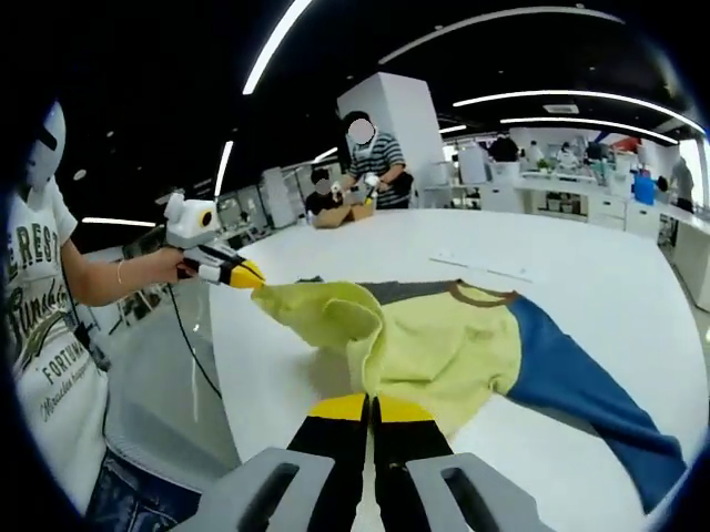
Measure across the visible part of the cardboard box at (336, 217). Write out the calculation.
True size ~ 39.9 cm
Edge pixels: (313, 223), (373, 209)
Size in the image = sqrt((373 - 313)**2 + (223 - 209)**2) = 62 px
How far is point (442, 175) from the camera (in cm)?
259.6
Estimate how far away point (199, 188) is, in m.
4.45
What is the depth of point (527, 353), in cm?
24.8
